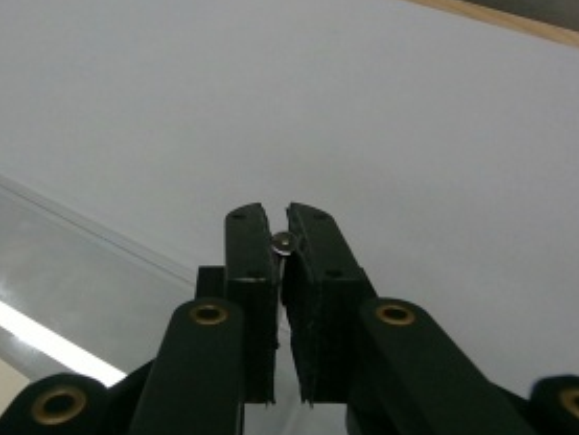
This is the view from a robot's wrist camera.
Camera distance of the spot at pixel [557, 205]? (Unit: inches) 8 inches.
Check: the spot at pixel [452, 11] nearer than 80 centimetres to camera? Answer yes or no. yes
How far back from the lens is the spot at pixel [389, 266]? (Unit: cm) Around 17 centimetres.
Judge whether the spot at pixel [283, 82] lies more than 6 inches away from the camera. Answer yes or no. yes
